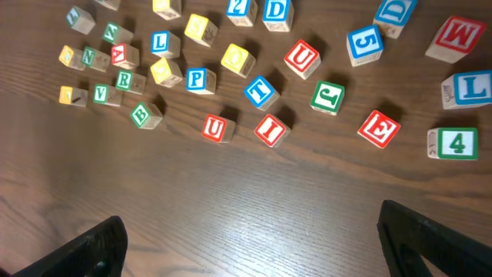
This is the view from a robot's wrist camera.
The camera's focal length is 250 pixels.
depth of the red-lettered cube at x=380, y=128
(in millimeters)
Roughly 256 mm.

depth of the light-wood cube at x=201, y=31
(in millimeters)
Roughly 341 mm.

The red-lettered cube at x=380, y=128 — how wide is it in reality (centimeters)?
Just about 3.1 cm.

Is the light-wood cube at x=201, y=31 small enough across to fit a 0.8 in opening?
No

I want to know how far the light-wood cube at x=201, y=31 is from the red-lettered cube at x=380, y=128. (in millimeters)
Estimated: 256 mm.

